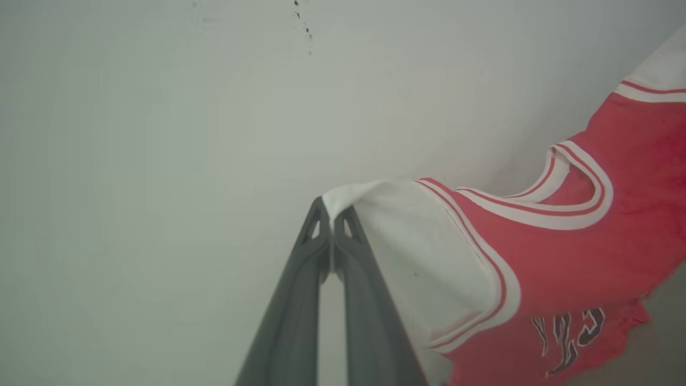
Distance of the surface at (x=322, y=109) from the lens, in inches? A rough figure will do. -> 14
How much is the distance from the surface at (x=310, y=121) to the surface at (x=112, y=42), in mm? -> 223
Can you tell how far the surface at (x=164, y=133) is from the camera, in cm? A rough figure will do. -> 30
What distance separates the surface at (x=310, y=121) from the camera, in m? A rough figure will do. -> 0.34
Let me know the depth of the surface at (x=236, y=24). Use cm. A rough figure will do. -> 30
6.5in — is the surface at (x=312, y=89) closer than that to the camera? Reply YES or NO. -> NO
